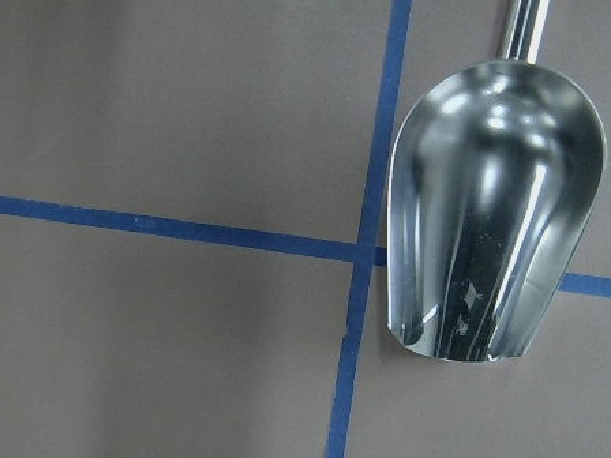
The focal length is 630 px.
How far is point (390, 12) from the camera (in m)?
0.340
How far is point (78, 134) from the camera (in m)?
0.353
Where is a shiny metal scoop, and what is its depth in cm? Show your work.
Pixel: (495, 222)
Edges: (398, 133), (596, 189)
Size in the image = √((596 - 398)² + (189 - 133)²) = 206 px
Actual size ≈ 9.5 cm
Distance = focal length · actual size / size in the image = 630 · 9.5 / 206 = 29.1 cm
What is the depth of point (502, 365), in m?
0.335
